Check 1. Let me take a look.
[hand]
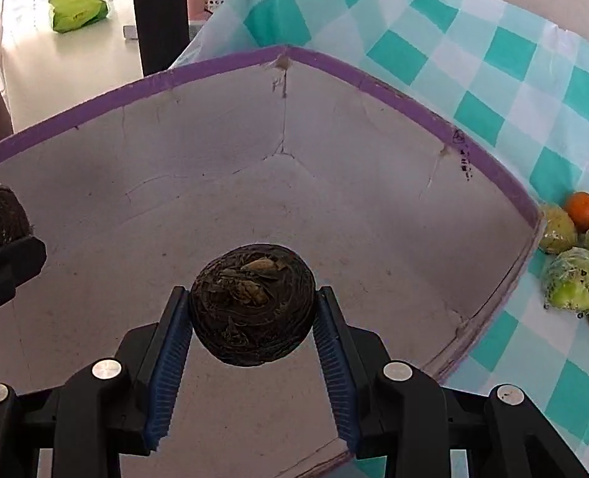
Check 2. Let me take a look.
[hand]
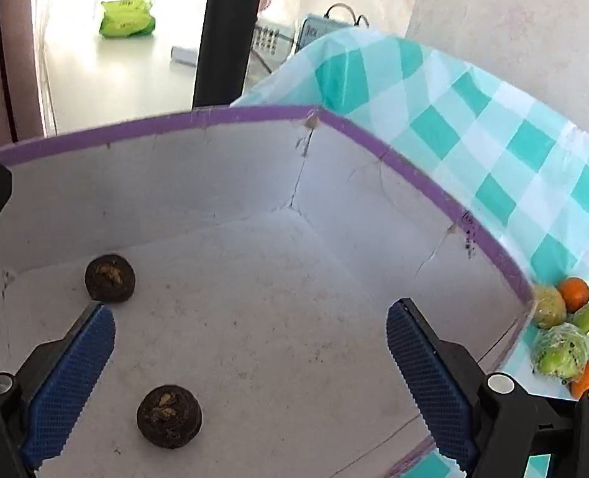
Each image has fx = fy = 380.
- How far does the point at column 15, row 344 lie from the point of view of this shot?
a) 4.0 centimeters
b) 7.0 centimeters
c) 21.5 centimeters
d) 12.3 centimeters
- c
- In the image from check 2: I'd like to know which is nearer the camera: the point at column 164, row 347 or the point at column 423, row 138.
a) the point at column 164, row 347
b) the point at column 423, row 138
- a
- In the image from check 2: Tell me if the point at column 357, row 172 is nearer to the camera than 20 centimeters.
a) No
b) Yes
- a
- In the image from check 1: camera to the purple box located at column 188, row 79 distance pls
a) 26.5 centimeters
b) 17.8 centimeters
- a
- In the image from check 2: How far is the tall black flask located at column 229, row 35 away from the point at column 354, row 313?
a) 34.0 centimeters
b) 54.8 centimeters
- a
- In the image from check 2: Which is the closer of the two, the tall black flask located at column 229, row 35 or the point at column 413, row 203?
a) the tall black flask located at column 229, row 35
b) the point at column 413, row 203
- b
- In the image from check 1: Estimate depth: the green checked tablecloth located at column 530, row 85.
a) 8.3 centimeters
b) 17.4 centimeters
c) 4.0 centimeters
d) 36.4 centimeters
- d
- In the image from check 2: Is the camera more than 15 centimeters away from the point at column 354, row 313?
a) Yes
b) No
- a
